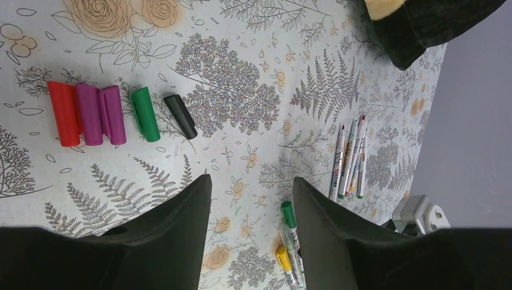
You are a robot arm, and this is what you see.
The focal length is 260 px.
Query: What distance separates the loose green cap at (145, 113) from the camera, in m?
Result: The camera sees the loose green cap at (145, 113) at a depth of 0.194 m.
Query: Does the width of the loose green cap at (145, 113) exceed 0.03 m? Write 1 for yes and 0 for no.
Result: 0
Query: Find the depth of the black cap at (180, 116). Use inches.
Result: Seen from the camera, the black cap at (180, 116) lies at a depth of 8.4 in.
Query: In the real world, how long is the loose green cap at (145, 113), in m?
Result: Tip to tip, the loose green cap at (145, 113) measures about 0.041 m.
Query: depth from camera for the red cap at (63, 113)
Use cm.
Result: Seen from the camera, the red cap at (63, 113) lies at a depth of 16.1 cm.
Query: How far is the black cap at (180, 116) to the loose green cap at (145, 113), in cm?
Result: Straight-line distance, the black cap at (180, 116) to the loose green cap at (145, 113): 2.8 cm.
